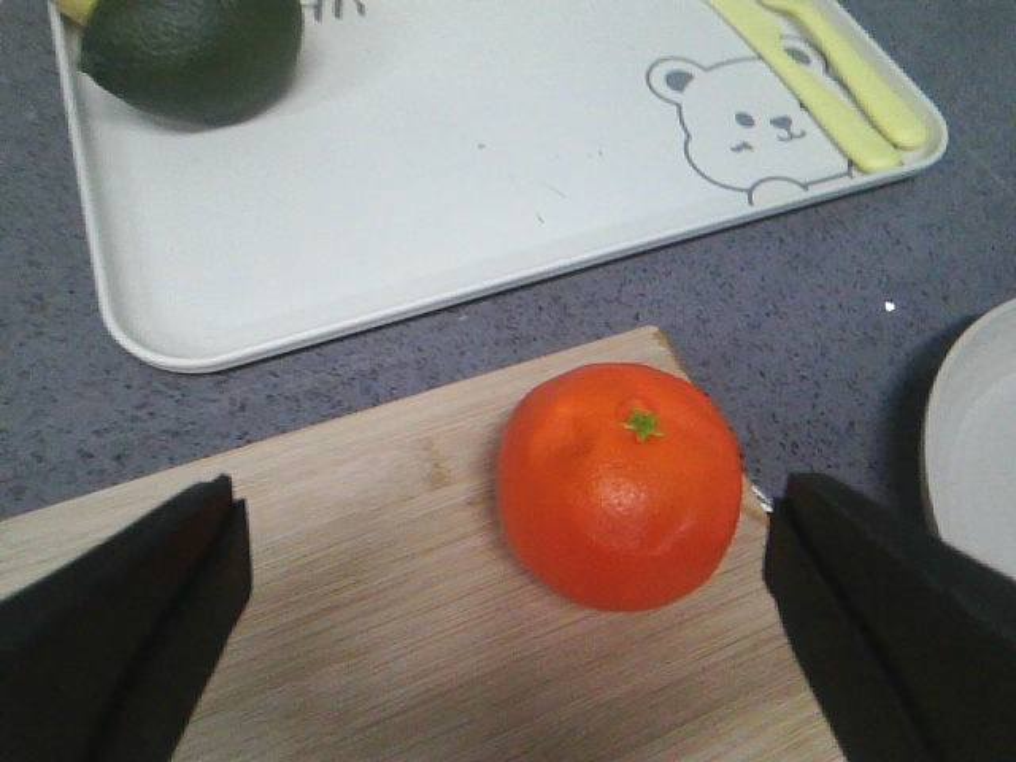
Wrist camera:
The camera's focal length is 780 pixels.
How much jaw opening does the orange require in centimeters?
6.8 centimetres
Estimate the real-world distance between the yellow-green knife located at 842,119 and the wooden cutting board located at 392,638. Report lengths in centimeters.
31.2 centimetres
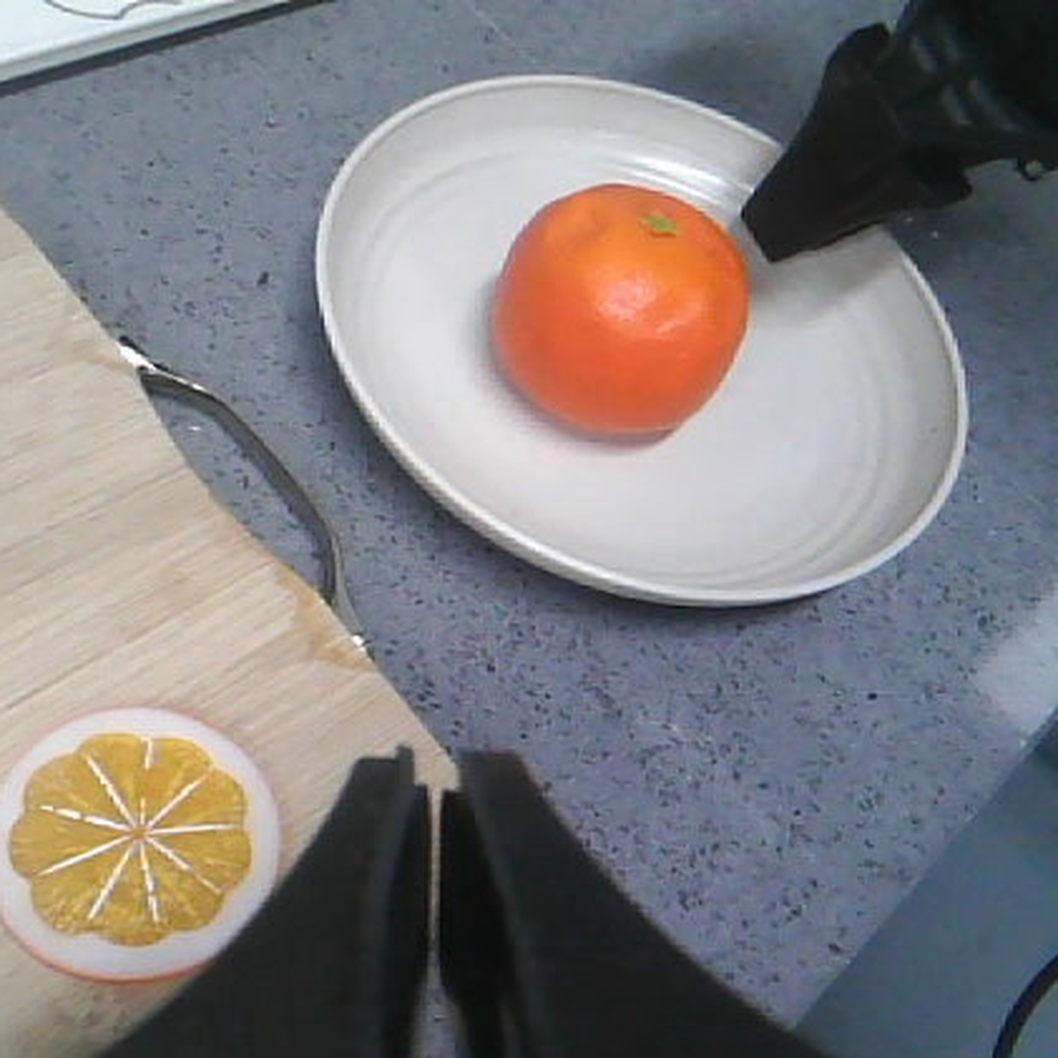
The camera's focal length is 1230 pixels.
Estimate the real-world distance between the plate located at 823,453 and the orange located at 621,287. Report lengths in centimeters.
10.1 centimetres
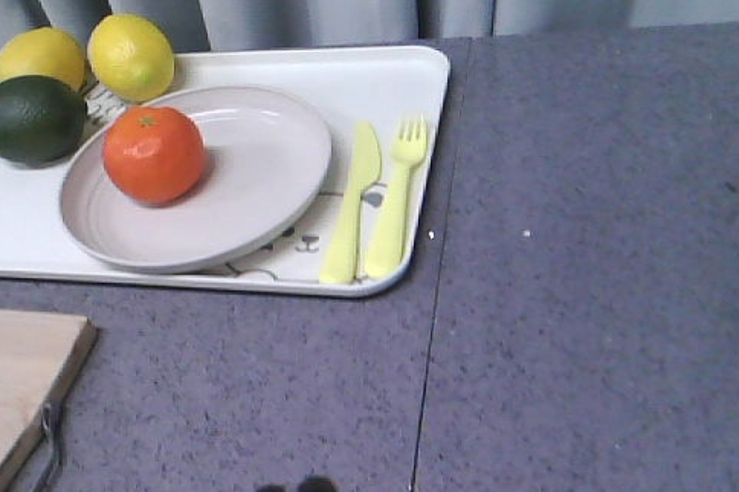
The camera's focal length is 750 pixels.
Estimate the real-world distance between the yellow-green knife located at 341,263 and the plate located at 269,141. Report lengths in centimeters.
15.5 centimetres
